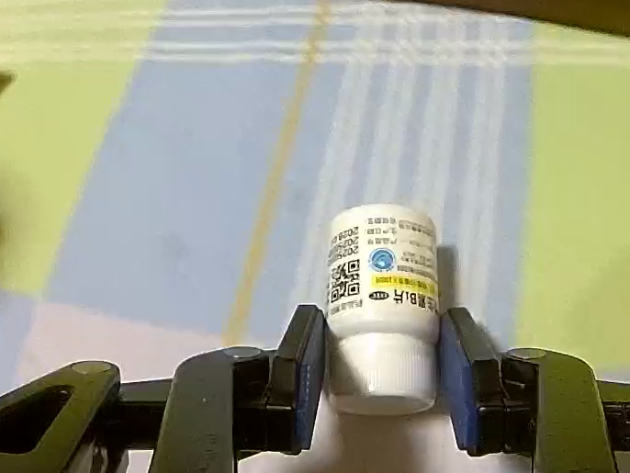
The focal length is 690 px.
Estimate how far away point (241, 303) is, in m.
0.186
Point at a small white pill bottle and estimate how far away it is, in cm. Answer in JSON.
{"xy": [383, 301], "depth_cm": 12.9}
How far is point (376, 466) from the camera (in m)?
0.155
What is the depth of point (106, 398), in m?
0.082
